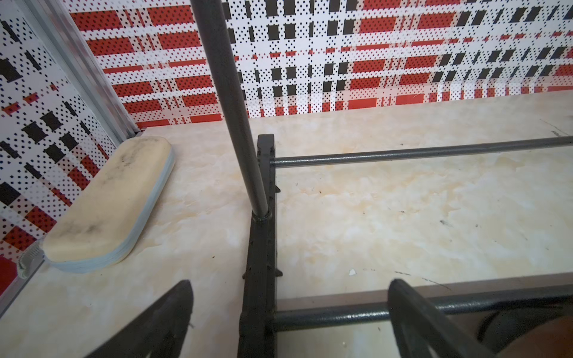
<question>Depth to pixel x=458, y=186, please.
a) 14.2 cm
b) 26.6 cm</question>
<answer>b</answer>
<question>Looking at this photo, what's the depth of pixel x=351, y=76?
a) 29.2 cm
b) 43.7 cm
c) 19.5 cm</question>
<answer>b</answer>
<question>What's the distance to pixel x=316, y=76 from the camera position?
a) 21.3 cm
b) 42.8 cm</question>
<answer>b</answer>
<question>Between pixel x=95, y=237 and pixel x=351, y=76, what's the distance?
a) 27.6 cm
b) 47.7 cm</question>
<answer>b</answer>
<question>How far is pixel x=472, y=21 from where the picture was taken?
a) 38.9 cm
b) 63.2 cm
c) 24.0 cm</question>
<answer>a</answer>
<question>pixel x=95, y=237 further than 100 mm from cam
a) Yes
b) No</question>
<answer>a</answer>
